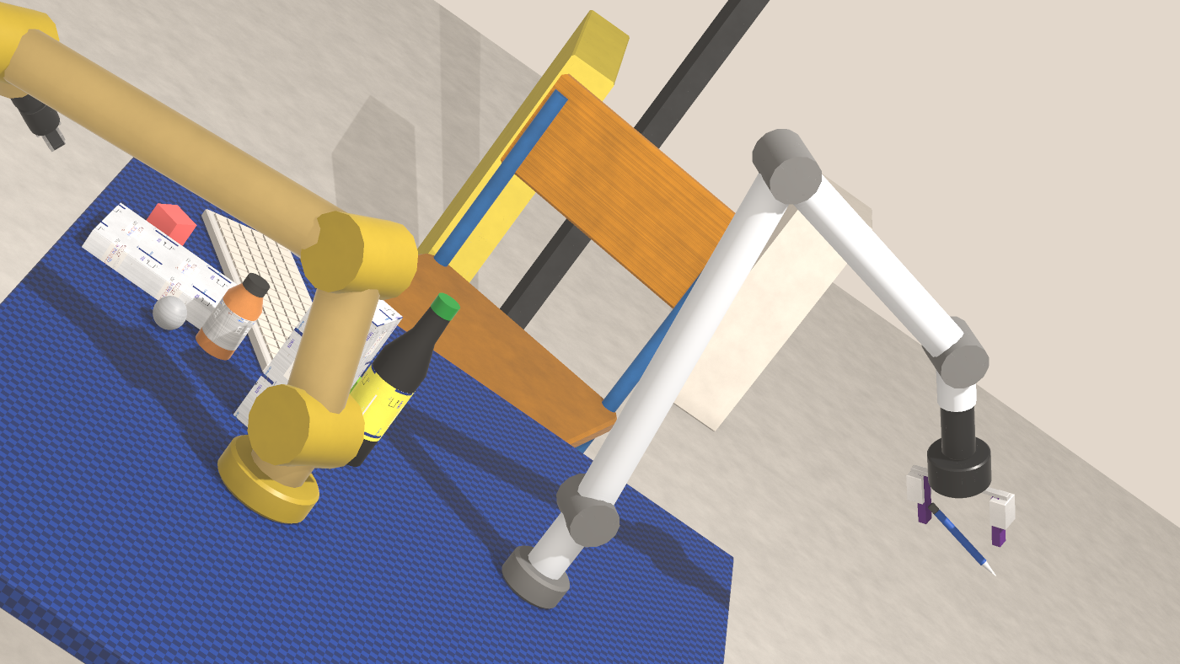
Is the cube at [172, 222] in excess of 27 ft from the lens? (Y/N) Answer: N
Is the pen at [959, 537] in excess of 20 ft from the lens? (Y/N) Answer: N
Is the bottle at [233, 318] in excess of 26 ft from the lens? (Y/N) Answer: N
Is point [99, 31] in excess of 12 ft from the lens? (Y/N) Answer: Y
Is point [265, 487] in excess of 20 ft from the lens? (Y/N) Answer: N
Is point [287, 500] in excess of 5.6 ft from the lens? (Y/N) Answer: Y
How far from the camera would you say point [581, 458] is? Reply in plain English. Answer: I'd estimate 12 ft.
